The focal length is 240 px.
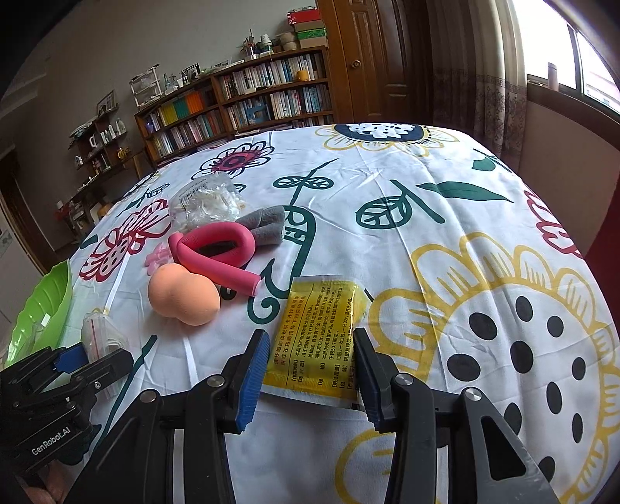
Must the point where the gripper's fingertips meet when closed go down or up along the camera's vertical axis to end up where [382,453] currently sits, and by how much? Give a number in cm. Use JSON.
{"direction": "down", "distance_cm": 4.7}

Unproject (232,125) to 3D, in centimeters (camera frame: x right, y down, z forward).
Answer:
(-61.0, -112.7, 149.8)

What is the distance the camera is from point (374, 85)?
1.362 m

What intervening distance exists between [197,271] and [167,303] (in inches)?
1.21

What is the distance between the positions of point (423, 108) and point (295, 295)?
2056 millimetres

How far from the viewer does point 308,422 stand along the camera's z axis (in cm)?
10.1

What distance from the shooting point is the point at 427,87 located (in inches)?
50.12

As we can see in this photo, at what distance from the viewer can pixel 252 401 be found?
8.1 cm

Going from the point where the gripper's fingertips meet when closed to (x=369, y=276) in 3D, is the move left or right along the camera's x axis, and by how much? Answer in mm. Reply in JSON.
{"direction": "right", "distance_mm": 36}

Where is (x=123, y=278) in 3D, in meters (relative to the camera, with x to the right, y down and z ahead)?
(-0.205, 0.005, 0.201)

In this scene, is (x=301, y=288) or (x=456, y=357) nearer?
(x=456, y=357)

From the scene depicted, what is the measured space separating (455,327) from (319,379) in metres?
0.083

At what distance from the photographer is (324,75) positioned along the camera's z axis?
4.009 ft

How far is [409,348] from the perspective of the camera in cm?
11.7

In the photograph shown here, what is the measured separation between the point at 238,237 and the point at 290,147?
9.75 inches

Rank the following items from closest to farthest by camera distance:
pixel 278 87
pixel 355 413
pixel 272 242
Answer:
pixel 355 413, pixel 272 242, pixel 278 87

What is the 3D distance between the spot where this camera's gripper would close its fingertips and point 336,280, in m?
0.037

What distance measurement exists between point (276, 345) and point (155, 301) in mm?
89

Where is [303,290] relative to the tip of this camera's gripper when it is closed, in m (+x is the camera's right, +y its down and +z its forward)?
(-0.006, -0.026, 0.013)

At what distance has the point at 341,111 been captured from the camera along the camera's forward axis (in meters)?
1.436

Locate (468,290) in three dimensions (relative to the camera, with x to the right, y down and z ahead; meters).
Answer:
(0.101, 0.011, 0.131)

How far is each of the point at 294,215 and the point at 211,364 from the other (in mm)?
142

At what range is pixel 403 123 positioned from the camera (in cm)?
154.2

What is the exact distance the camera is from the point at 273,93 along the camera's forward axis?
1328mm

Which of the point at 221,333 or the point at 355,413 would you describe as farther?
the point at 221,333

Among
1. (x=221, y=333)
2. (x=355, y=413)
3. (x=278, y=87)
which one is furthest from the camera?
(x=278, y=87)

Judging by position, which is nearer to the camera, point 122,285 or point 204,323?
point 204,323
